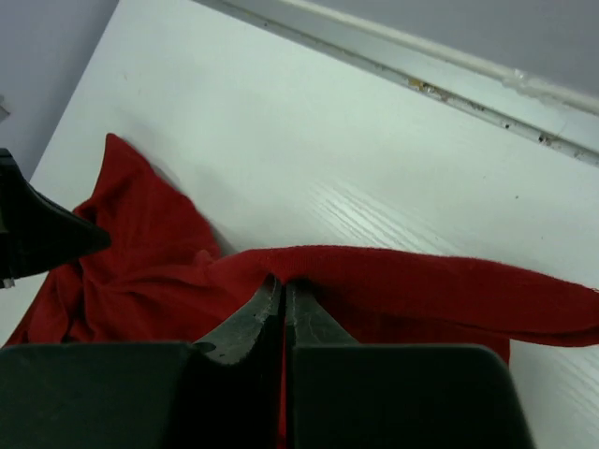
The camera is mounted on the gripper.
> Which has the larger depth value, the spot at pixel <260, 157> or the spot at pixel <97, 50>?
the spot at pixel <97, 50>
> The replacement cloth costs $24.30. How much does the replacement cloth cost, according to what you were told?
$24.30
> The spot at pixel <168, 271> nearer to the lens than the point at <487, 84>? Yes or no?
no
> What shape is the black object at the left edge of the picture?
Pointed, like a cone
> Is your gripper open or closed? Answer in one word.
Closed
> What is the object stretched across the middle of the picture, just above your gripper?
It is a piece of red cloth.
